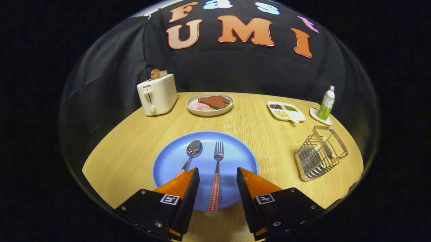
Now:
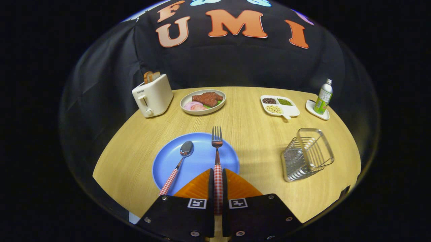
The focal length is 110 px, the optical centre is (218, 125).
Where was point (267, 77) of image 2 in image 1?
[272, 85]
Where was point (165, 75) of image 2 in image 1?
[172, 75]
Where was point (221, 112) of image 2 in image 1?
[229, 115]
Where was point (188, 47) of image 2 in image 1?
[196, 50]
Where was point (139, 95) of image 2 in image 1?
[144, 90]
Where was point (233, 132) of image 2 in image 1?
[243, 133]
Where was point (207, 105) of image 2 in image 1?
[214, 107]
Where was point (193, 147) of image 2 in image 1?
[202, 147]
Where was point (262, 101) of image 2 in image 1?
[269, 106]
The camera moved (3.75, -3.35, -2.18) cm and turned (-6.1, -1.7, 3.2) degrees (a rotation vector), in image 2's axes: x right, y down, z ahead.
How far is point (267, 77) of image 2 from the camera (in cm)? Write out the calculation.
Match in image 1: (272, 85)
Lens distortion: too large to triangulate
Depth ≈ 60.9 cm
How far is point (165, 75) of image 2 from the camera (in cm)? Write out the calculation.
Match in image 1: (172, 75)
Lens distortion: too large to triangulate
Depth ≈ 45.5 cm
